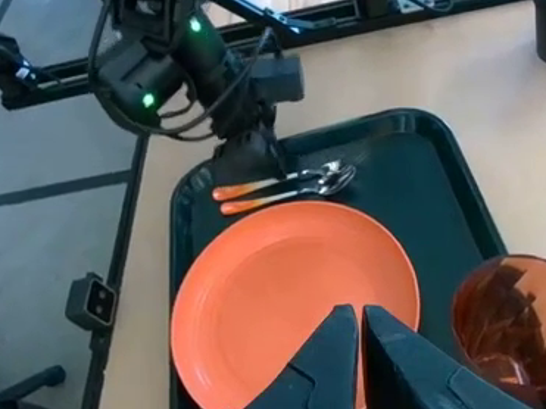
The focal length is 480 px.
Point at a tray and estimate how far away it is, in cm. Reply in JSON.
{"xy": [414, 189], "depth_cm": 56.4}
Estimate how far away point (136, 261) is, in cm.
59.1
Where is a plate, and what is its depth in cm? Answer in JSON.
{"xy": [305, 258], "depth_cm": 52.9}
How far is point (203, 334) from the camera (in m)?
0.491
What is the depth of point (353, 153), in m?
0.612
